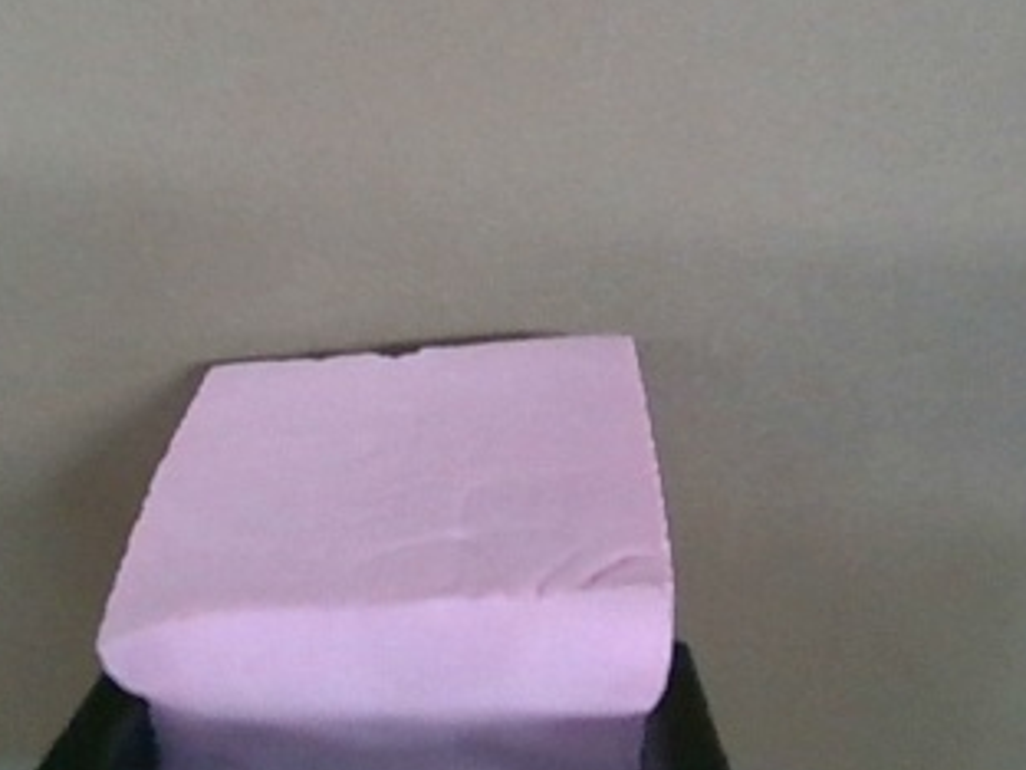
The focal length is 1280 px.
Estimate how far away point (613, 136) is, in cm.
19.5
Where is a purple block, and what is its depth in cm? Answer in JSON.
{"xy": [392, 607], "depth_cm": 13.4}
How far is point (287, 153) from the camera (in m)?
0.190
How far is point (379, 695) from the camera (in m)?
0.137
